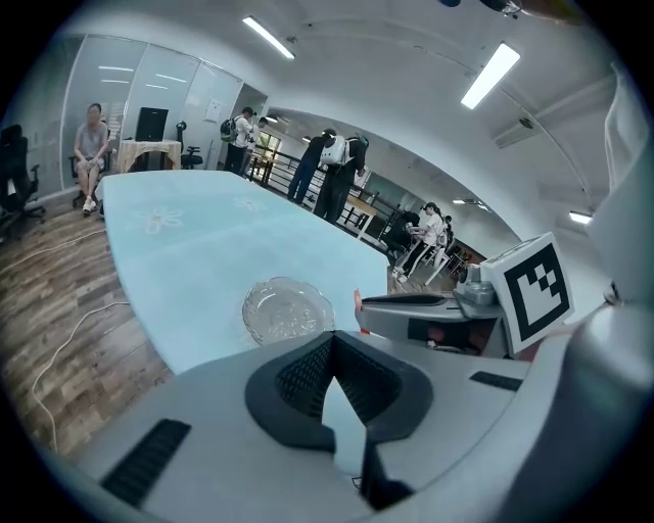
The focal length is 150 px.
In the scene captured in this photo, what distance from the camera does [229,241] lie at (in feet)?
1.130

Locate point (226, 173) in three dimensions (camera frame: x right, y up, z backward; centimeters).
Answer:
(-66.7, 57.4, -82.1)

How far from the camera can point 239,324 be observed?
8.11 inches

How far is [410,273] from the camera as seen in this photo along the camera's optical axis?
257.9 centimetres

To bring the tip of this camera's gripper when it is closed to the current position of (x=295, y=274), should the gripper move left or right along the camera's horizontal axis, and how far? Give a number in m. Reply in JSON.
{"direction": "left", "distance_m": 0.086}

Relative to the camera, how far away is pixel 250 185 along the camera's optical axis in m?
0.788

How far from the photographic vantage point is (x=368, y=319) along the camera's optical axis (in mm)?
138

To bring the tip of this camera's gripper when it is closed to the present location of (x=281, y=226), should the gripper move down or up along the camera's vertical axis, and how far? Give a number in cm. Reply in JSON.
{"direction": "up", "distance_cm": 17.7}

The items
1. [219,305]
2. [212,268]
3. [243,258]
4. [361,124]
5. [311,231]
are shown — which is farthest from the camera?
[361,124]

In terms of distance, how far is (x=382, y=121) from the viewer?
7.474 ft

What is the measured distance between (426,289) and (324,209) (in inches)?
94.35

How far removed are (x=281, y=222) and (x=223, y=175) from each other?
24.77 inches

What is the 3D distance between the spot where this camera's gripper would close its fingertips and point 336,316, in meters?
0.203

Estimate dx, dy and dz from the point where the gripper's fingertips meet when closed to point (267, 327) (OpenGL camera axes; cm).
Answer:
(-10.2, -5.0, -10.8)

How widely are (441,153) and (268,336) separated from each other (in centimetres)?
365.6

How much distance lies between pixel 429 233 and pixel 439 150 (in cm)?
165.5

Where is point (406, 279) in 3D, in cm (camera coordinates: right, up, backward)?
(134.3, -32.2, -249.9)

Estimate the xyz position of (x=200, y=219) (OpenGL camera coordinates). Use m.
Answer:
(-0.364, 0.119, -0.359)

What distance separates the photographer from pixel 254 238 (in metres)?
0.404

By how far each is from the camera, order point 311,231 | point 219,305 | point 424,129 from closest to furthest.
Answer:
1. point 219,305
2. point 311,231
3. point 424,129

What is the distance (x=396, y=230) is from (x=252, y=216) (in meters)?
2.933

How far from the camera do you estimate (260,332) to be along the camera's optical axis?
0.680 ft

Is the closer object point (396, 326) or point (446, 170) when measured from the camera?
point (396, 326)

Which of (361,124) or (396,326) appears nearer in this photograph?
(396,326)

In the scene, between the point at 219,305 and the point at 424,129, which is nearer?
the point at 219,305

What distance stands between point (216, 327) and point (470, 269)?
1.062ft

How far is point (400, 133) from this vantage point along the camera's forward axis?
7.506 feet
